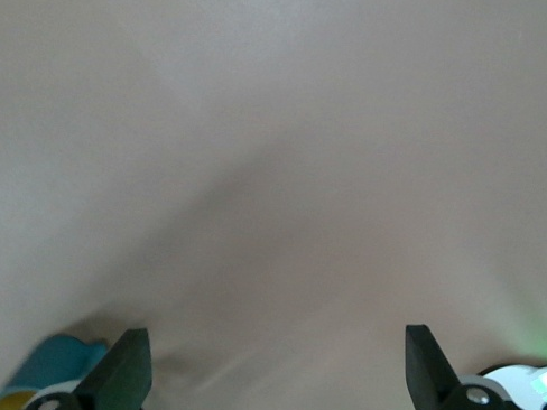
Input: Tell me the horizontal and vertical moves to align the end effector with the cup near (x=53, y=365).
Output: Left: 10.5 in / down: 7.3 in.
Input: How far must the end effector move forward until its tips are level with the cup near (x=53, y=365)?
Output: 11.6 in.
